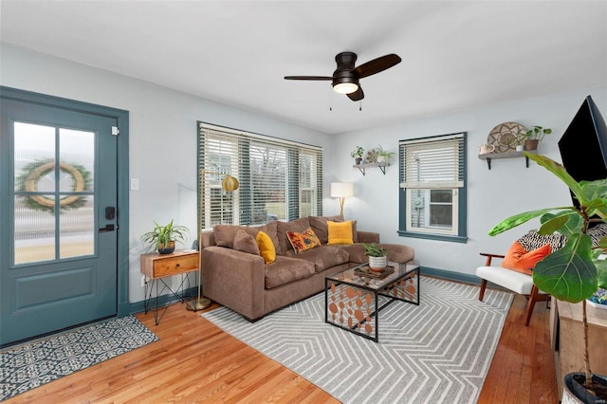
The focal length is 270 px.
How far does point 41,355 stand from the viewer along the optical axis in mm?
2191

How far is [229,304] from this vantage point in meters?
2.97

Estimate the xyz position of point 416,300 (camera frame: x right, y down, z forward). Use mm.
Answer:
(1366, 1183, 3305)

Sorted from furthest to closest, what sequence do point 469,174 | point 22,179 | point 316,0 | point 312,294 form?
point 469,174
point 312,294
point 22,179
point 316,0

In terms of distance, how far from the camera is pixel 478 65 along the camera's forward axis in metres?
2.70

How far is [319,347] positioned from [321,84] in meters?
2.71

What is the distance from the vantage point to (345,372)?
199cm

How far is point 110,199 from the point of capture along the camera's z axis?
2854 mm

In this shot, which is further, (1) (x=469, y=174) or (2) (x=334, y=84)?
(1) (x=469, y=174)

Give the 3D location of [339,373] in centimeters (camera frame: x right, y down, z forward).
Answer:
(26, 124, 198)

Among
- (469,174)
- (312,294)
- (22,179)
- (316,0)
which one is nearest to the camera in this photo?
(316,0)

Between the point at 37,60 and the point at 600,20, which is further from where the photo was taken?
the point at 37,60

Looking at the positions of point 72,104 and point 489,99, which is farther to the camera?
point 489,99

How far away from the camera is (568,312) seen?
1.69 meters

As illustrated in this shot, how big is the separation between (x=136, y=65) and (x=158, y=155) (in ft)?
3.05

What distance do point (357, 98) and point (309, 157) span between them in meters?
2.49

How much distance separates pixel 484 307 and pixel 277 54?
3471mm

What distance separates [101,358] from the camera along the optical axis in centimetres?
216

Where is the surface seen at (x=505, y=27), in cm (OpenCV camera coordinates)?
(153, -132, 208)

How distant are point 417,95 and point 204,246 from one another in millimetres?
3283

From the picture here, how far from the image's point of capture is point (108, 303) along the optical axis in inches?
112

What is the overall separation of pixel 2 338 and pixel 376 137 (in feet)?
17.4

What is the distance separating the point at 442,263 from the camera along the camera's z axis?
14.3 ft
